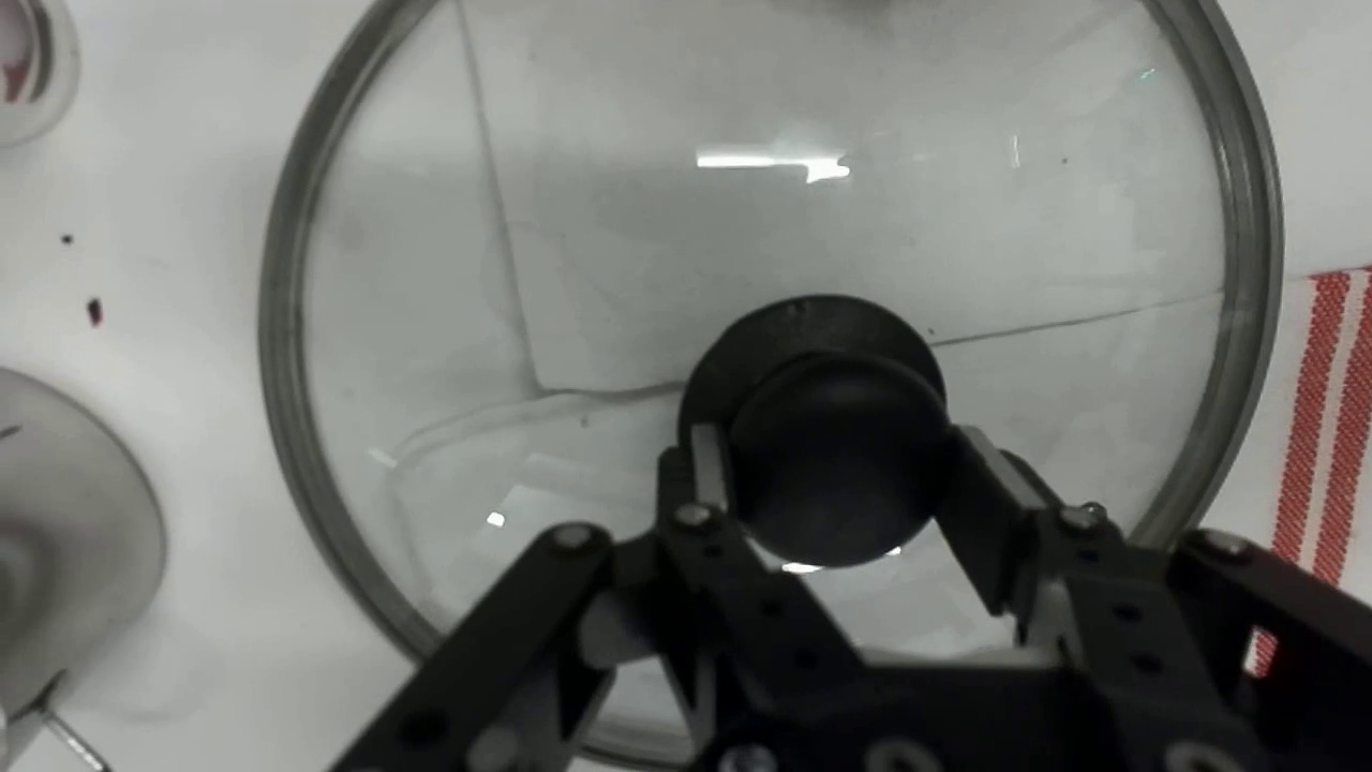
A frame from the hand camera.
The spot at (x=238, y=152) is 0.0 inches above the work surface.
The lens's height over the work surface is 7.9 inches.
